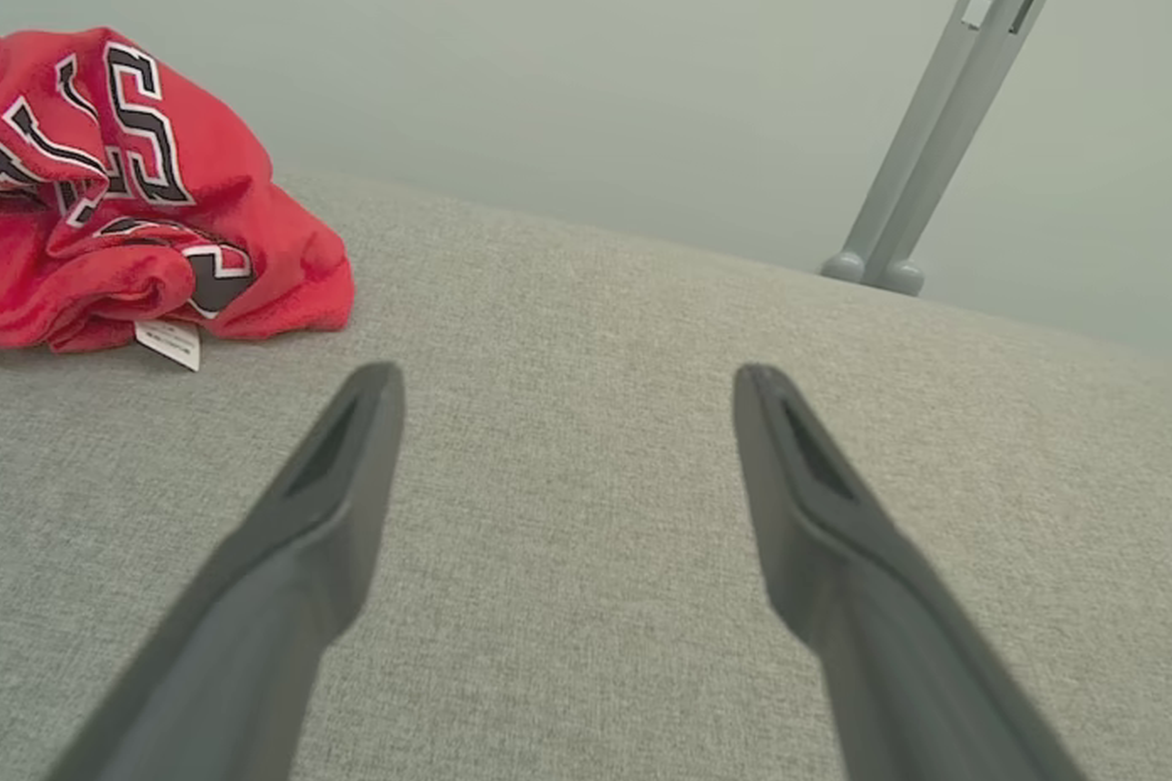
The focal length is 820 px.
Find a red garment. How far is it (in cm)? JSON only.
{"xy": [51, 181], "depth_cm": 27.3}
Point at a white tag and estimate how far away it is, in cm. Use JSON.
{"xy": [172, 336], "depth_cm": 29.3}
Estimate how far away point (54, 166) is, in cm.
27.0
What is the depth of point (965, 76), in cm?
65.9
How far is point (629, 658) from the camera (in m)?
0.237
